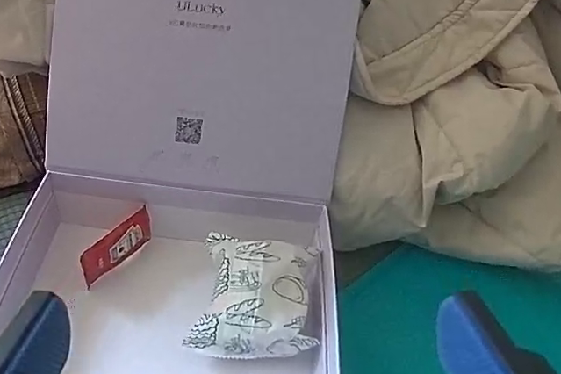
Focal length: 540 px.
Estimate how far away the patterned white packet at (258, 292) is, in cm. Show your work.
True size ≈ 8.3 cm
Endpoints: (248, 359), (267, 240)
Apparent size = √((267 − 248)² + (359 − 240)²) = 121 px
Distance = focal length × true size / apparent size = 540 × 8.3 / 121 = 37.0 cm
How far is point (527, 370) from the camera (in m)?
0.081
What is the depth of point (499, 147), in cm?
38.4
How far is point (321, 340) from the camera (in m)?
0.338
